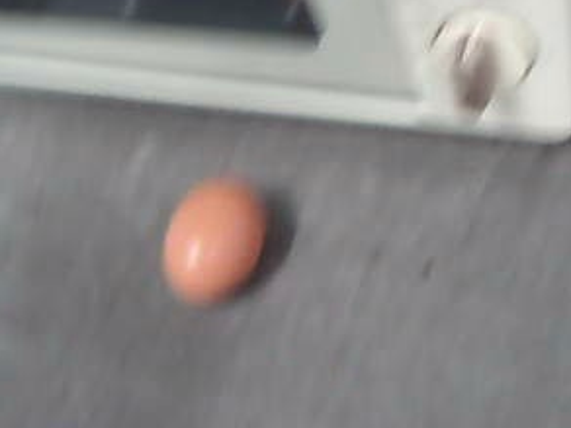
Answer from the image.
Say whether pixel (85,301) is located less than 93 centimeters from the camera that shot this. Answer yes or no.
yes
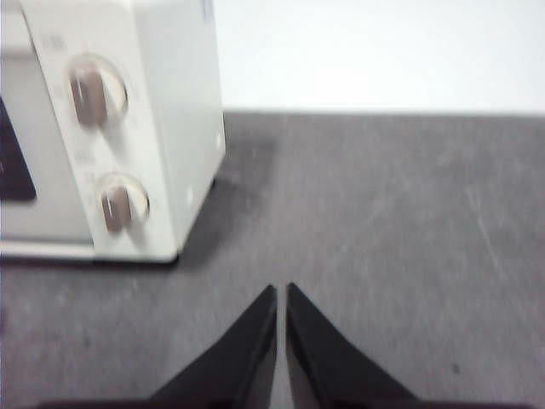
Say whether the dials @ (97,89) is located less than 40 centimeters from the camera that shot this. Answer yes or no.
yes
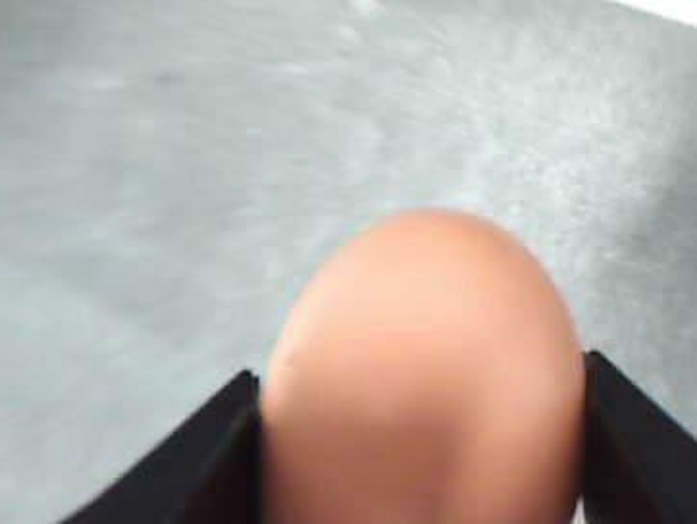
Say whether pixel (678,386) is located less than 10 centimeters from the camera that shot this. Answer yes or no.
no
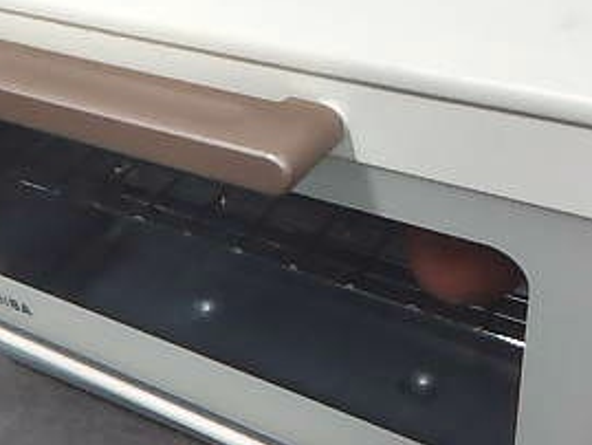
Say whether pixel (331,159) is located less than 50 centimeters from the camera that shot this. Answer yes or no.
yes
